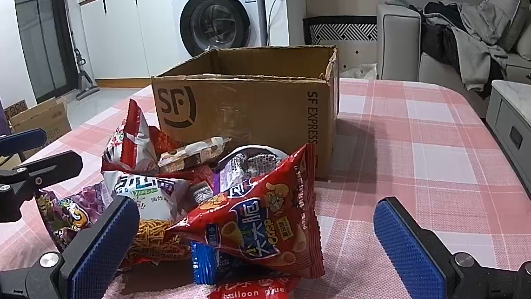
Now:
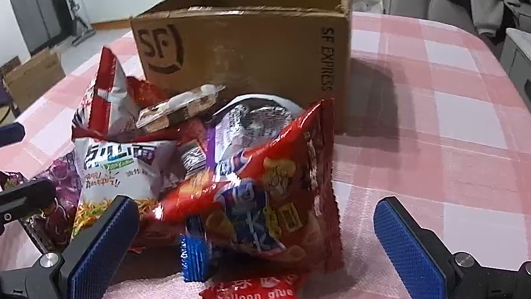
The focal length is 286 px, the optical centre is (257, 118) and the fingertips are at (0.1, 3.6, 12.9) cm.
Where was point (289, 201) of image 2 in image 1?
[284, 216]
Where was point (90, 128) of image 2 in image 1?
[121, 162]
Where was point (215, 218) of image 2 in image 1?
[229, 227]
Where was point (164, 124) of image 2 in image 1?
[180, 166]
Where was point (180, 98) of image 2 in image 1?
[195, 145]
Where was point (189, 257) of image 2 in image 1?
[199, 266]
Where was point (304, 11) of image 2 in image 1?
[294, 79]
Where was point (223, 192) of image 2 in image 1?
[235, 206]
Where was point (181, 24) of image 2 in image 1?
[196, 87]
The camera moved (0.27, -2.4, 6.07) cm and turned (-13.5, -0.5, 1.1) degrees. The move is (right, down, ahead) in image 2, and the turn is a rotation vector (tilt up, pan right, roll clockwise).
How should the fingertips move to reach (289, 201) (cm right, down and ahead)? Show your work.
In image 1: (284, 216)
Lens distortion: small
Corrected for the turn = (284, 216) rotated by (13.5, 0.5, -1.1) degrees = (286, 145)
Parallax in y = 145 - 201 = -56 px
Pixels from centre = 145 - 118 = 27 px
Depth = (focal length × move down - pixels from centre × move ahead) / parallax = (286 × (-2.4) - 27 × 6.07) / (-56) = (-686.4 - 163.89) / (-56) = -850.29 / (-56) = 15.2 cm
Right of the camera ≈ 1.8 cm
Down from the camera ≈ 4.6 cm
From the fingertips = (right, down, depth) - fingertips = (1.8, 4.6, 15.2) - (0.1, 3.6, 12.9) = (1.7, 1.0, 2.3) cm
Between the fingers? no
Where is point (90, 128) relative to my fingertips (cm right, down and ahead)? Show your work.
In image 1: (121, 162)
Lens distortion: too large to triangulate
Depth ≈ 21.8 cm
Right of the camera ≈ -14.5 cm
Down from the camera ≈ 0.8 cm
From the fingertips = (right, down, depth) - fingertips = (-14.5, 0.8, 21.8) - (0.1, 3.6, 12.9) = (-14.6, -2.8, 8.9) cm
Between the fingers? no
